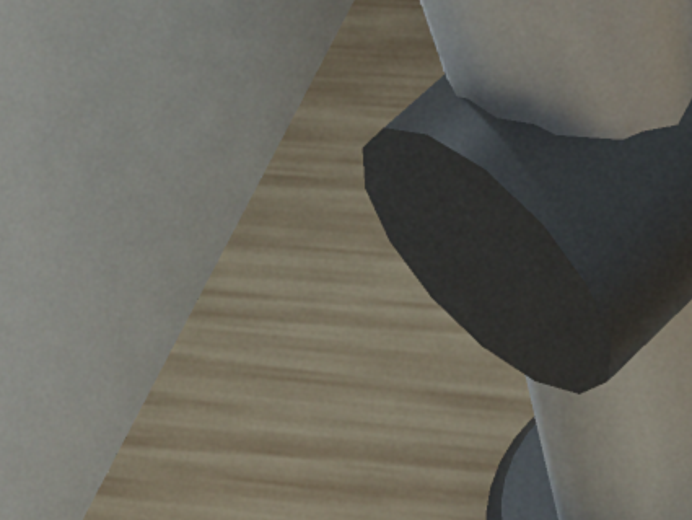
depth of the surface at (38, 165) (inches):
21
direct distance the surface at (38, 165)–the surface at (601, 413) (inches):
6
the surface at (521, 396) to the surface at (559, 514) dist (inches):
3
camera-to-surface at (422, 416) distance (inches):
23
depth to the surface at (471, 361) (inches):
24
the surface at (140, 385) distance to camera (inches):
24
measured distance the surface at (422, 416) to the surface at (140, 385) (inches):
3
